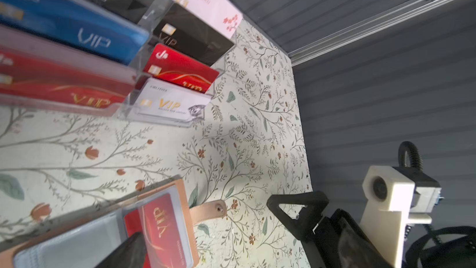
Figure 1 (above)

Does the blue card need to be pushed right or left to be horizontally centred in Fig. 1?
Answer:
Right
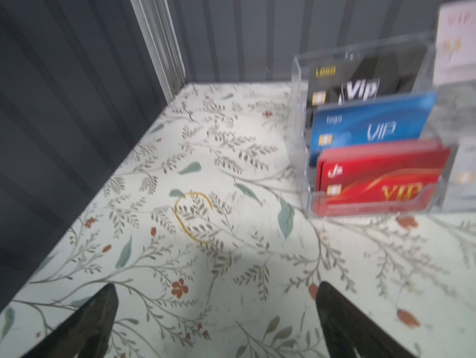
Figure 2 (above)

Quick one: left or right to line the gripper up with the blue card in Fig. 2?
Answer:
Right
